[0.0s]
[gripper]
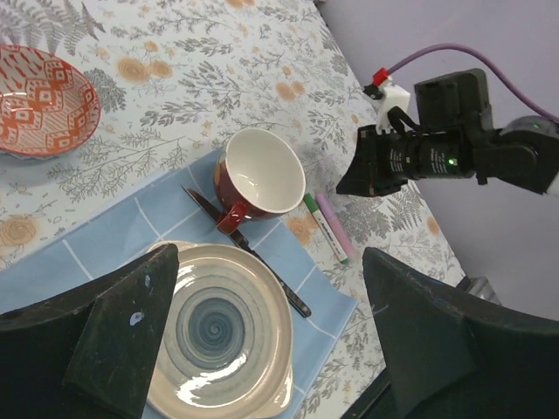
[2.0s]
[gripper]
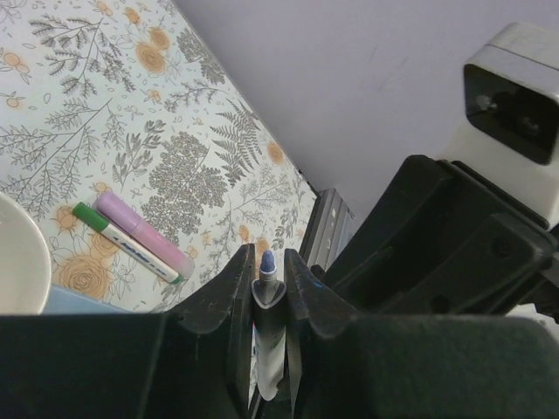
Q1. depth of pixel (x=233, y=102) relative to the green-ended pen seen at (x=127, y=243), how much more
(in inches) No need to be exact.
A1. 8

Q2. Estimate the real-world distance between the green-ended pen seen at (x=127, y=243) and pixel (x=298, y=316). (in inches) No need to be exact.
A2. 11

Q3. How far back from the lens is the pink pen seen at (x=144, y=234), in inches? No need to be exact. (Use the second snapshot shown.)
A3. 13

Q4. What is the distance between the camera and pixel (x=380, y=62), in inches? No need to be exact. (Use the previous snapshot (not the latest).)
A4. 30

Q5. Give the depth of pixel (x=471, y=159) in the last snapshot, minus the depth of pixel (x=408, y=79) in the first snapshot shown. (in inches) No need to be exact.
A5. -23

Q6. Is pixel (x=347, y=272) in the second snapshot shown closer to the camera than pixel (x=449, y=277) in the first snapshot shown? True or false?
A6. True.

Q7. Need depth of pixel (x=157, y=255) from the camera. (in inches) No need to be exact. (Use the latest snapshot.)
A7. 13

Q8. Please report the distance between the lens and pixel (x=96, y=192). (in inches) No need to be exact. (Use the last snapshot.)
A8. 13

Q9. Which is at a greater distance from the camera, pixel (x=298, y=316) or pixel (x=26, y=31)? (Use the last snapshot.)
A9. pixel (x=26, y=31)

